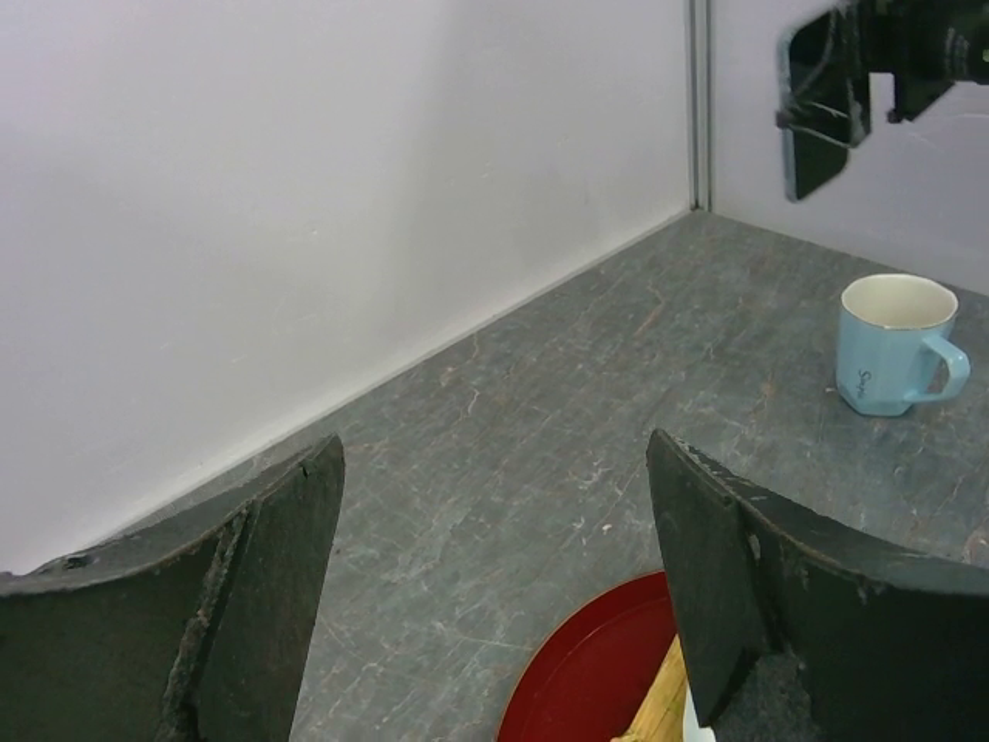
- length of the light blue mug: 0.12 meters
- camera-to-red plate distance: 0.42 meters
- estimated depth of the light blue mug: 0.52 meters
